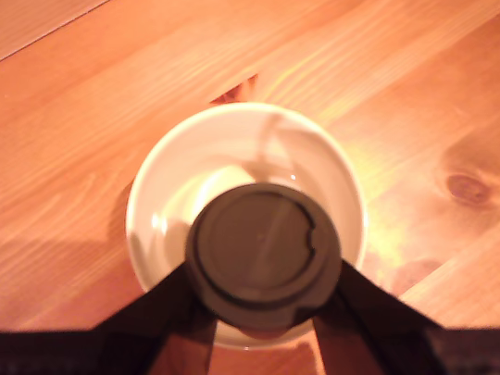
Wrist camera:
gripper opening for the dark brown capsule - 3.3 cm.
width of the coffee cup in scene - 3.3 cm.
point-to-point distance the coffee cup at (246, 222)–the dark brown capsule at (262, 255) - 0.8 cm.
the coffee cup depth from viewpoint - 9.2 cm.
